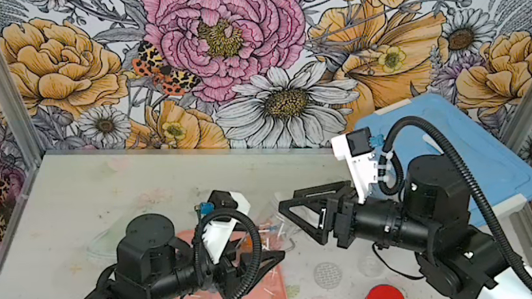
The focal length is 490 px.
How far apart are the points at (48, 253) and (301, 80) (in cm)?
67.4
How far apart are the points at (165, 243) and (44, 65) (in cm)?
71.4
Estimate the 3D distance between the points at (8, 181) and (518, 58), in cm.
118.8
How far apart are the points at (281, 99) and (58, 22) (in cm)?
50.8
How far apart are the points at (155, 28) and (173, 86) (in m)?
0.146
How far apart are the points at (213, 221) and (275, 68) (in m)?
0.600
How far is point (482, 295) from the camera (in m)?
0.527
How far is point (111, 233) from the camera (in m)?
1.087
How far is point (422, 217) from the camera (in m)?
0.576
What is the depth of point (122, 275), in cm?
59.4
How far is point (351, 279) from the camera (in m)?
1.015
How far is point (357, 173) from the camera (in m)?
0.626
